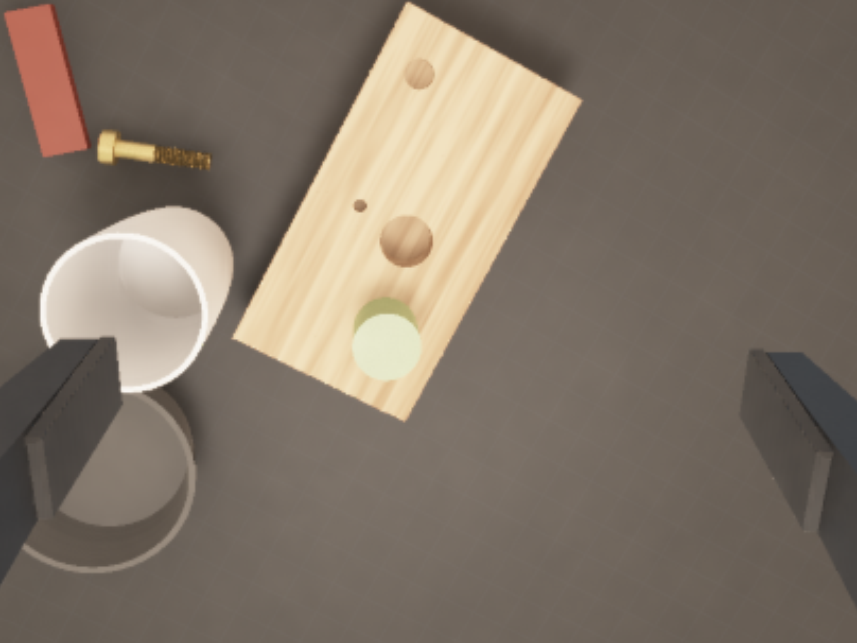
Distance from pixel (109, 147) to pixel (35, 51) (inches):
2.0
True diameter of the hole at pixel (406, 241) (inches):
0.9
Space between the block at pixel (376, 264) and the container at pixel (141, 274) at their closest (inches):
0.4
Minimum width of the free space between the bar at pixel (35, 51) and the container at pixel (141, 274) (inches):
1.4
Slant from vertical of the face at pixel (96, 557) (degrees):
11
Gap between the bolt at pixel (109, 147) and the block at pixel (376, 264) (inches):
1.7
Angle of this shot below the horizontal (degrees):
76
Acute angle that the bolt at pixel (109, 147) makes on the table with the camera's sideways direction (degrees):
9
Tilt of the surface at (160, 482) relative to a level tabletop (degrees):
0
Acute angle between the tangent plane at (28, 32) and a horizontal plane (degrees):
0
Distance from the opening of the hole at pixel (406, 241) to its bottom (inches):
0.7
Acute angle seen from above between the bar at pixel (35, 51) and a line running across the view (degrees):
79
